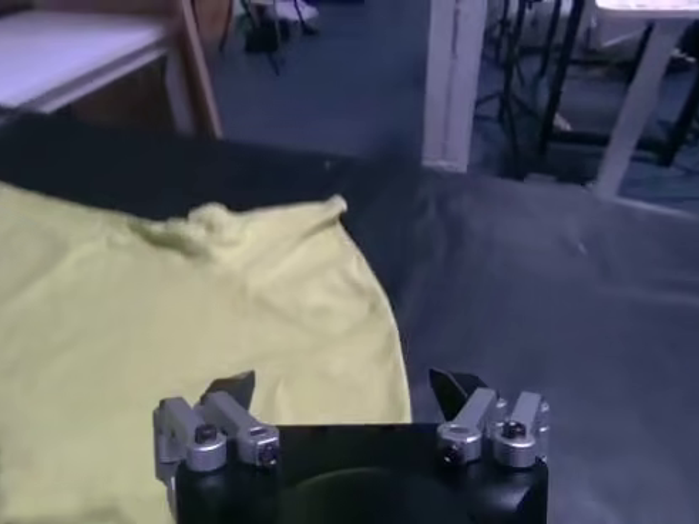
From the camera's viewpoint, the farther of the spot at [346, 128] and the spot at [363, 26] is the spot at [363, 26].
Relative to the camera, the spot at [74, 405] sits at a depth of 31.3 centimetres.
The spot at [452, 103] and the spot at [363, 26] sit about 327.6 centimetres from each other.
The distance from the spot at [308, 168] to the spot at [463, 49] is 66.4 centimetres.
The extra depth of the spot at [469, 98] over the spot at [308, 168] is 54.6 centimetres.
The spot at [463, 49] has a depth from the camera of 103.5 centimetres.
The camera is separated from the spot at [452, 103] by 111.3 centimetres.
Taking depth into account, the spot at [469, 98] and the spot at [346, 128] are 147.0 centimetres apart.
